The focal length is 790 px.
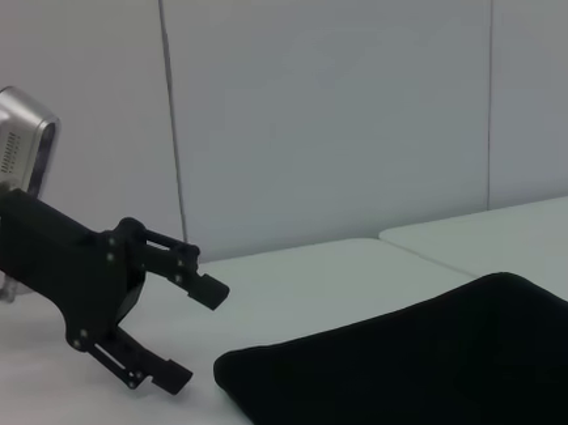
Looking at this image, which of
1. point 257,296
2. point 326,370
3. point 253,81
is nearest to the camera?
point 326,370

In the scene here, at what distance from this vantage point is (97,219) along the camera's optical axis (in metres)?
0.78

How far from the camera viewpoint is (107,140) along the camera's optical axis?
0.77 m

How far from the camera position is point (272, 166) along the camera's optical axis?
83.6 cm

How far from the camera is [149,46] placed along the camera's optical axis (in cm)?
76.1

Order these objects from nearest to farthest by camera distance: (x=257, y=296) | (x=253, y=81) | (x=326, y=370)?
(x=326, y=370) → (x=257, y=296) → (x=253, y=81)

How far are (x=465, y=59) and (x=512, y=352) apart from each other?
466 mm

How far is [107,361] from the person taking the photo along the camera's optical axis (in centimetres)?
50.5

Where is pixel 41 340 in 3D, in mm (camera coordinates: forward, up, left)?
(632, -100, 187)

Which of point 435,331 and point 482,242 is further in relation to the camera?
point 482,242

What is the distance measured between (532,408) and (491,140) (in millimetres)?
542

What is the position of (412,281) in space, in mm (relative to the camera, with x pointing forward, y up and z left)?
(708, -63, -116)

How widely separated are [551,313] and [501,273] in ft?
0.32

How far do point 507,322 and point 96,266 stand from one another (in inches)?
11.71

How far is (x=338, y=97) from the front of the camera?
0.85 meters

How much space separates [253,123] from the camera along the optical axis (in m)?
0.82

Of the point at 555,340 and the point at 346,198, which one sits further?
the point at 346,198

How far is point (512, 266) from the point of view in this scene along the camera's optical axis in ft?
2.42

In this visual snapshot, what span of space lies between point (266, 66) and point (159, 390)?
1.295 feet

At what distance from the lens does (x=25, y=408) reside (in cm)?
51.5

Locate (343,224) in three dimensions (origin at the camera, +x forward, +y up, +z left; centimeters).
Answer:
(88.4, -1.3, -6.7)

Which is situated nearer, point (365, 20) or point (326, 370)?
point (326, 370)

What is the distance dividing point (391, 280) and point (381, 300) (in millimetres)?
55
